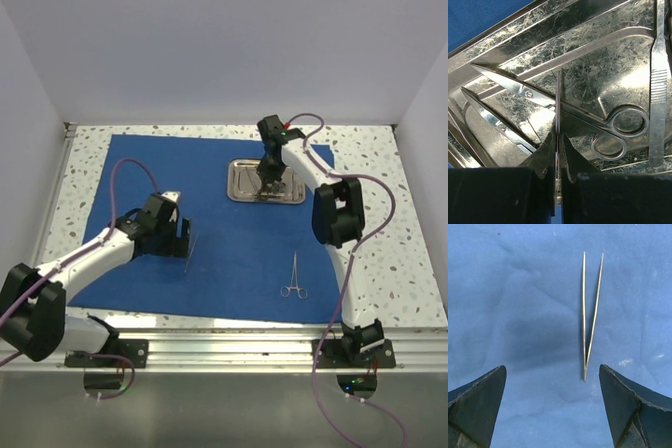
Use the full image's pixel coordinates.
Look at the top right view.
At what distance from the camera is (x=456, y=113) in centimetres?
16.2

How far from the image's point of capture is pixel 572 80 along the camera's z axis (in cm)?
13.0

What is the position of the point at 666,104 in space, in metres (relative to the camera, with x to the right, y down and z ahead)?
(0.074, -0.005, 0.126)

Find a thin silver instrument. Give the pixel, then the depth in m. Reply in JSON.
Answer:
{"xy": [558, 100], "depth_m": 0.137}

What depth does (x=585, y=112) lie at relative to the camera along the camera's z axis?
14.0 centimetres

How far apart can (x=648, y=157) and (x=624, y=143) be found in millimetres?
25

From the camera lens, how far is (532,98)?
0.461 ft

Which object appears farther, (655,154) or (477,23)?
(655,154)

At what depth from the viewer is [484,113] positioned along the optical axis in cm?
15.5

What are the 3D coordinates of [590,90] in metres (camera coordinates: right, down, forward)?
(0.021, -0.015, 0.131)

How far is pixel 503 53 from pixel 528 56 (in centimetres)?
1.8

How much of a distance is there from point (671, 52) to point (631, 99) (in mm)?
37

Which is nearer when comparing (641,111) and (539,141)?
(641,111)

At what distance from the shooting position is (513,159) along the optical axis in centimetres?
17.6

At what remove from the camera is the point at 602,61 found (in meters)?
0.120

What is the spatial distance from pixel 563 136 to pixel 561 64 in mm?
50

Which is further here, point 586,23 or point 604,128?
point 604,128

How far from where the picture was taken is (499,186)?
0.103 ft
